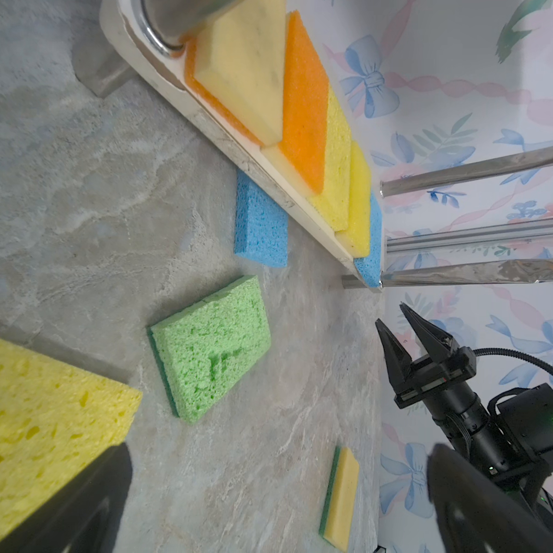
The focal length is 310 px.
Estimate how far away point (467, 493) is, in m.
0.075
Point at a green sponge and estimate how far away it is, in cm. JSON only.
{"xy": [209, 342], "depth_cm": 23.8}
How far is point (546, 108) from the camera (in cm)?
52.3
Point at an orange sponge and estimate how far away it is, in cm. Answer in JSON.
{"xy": [296, 156], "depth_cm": 23.3}
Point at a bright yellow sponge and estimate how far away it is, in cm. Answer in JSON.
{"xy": [354, 238], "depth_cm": 35.5}
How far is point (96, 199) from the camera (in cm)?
18.8
